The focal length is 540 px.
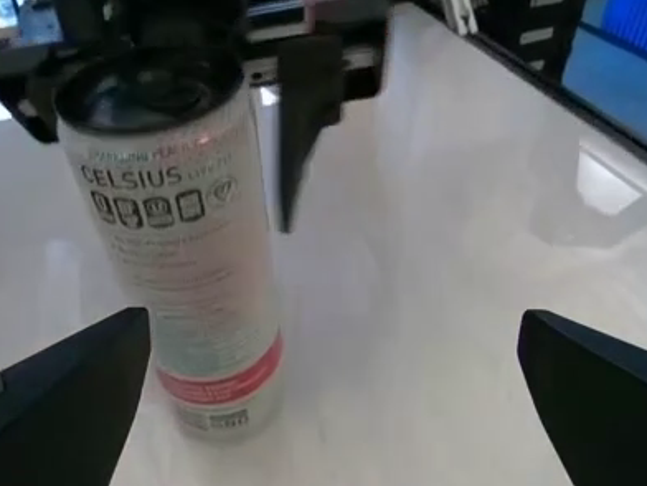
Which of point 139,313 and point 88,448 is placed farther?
point 139,313

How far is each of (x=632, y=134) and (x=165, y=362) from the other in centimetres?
37.2

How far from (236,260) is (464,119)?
1.022ft

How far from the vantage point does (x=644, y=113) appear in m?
2.057

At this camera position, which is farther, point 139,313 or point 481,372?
point 481,372

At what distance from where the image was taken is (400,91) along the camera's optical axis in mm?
465

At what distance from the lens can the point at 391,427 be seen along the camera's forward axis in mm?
238

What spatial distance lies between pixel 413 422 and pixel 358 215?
143 millimetres

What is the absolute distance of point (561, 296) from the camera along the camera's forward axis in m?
0.295

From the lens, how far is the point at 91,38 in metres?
0.230

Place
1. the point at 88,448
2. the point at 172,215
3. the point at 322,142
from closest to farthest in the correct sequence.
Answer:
the point at 88,448
the point at 172,215
the point at 322,142

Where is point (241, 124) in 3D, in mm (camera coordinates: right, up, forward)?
(-23, 33, 147)

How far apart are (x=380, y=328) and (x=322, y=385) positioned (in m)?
0.046

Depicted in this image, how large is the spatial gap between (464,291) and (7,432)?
26.4cm

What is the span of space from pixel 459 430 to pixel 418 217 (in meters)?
0.144

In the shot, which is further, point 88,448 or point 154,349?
point 154,349

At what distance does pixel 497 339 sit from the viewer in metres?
0.274

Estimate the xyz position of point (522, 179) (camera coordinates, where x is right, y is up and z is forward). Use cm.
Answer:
(13.1, 4.2, 37.1)

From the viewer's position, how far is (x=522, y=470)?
225 mm

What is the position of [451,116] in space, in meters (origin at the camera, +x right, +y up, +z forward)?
(0.099, 0.099, 0.433)

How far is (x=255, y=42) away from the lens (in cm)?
24.0

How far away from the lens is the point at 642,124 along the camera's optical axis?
6.569ft

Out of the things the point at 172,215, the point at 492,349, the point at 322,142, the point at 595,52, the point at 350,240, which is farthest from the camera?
the point at 595,52
